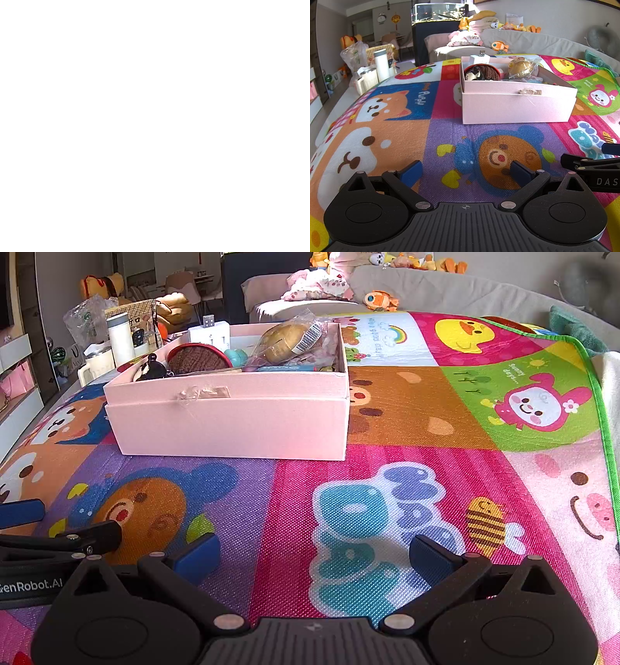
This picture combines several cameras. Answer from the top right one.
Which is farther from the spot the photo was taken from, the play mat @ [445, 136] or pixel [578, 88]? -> pixel [578, 88]
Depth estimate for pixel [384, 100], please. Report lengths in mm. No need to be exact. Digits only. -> 287
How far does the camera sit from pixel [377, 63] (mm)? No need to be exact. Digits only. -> 544
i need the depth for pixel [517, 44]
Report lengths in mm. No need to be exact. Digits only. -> 1244
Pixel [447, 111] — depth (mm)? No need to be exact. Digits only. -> 251
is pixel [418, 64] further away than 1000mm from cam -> yep
